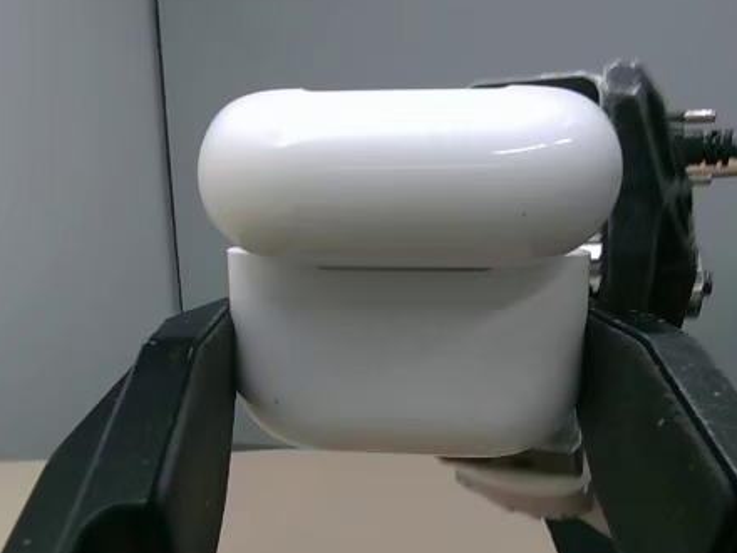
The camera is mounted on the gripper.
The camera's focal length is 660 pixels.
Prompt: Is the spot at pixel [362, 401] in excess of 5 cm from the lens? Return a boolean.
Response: true

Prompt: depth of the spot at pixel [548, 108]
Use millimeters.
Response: 76 mm

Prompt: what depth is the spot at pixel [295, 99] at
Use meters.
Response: 0.078 m

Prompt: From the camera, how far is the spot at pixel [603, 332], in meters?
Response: 0.087 m

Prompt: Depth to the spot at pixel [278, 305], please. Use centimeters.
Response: 8.9 cm

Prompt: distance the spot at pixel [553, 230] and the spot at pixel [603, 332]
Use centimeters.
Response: 1.9 cm

